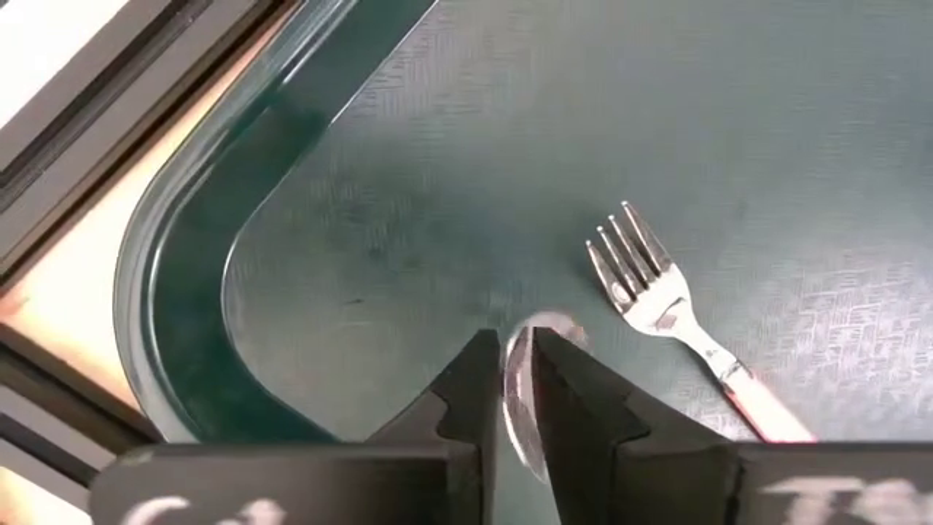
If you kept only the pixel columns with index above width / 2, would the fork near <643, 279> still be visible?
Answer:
yes
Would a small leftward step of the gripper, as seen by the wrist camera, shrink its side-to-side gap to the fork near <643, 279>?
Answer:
no
